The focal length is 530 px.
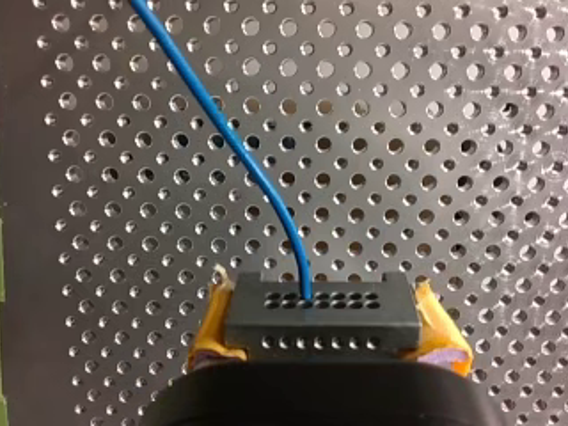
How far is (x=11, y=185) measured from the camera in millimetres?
314

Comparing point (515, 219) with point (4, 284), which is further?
point (4, 284)

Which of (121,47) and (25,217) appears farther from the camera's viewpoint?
(25,217)

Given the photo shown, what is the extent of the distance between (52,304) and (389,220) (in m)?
0.208

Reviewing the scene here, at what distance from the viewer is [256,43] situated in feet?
0.946

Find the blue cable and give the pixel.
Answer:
(235, 141)

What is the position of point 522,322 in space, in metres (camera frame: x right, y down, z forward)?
(0.145, 0.066, 0.317)

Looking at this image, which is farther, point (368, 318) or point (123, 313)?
point (123, 313)

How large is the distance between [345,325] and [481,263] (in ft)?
0.744

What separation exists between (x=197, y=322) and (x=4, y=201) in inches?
5.12

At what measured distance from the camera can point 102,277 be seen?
0.324 m

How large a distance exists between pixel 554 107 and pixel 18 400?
1.203 feet

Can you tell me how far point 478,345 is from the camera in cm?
32.3

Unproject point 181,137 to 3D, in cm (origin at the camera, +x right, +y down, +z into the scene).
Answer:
(-5.8, -4.3, 30.8)

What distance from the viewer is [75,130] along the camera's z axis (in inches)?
11.98

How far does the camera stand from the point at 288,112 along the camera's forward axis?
0.298m

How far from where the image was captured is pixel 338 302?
0.116 metres

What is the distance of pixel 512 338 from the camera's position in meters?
0.319

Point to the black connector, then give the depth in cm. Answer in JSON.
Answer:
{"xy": [323, 309], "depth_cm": 11.3}
